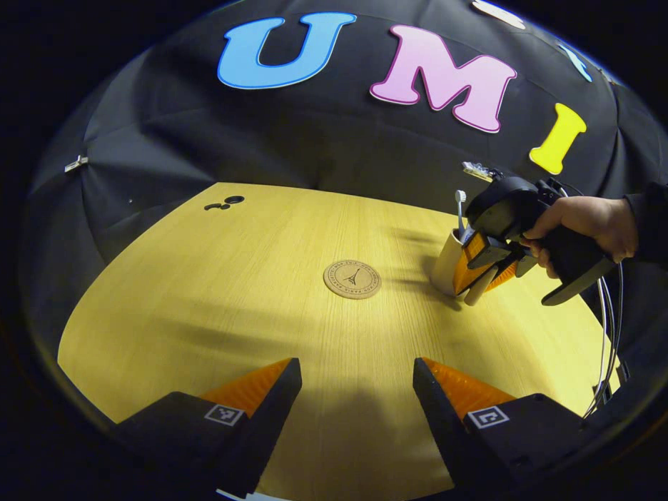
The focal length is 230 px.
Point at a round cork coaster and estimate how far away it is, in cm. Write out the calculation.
Pixel: (352, 278)
Edges: (324, 279), (380, 279)
Size in pixels = 380 - 324 = 56 px
Actual size ≈ 8.9 cm
Depth = focal length × actual size / size in pixels = 230 × 8.9 / 56 = 36.6 cm
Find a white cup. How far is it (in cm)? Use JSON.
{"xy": [444, 265], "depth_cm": 35.7}
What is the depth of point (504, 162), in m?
0.495
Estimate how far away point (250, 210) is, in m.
0.469
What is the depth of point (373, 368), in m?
0.233
